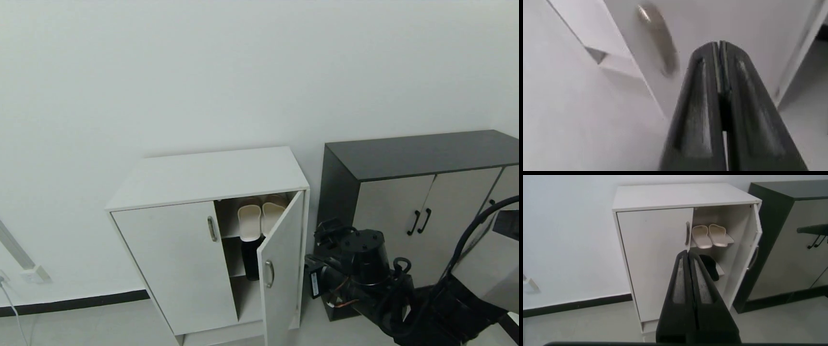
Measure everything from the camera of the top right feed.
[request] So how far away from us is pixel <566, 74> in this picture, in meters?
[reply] 1.09
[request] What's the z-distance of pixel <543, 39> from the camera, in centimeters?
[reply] 112
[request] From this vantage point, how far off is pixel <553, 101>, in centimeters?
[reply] 107
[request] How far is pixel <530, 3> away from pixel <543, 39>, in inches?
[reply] 6
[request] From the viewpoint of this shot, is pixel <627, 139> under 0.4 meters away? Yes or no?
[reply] no
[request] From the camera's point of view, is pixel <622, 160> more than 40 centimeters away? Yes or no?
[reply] yes
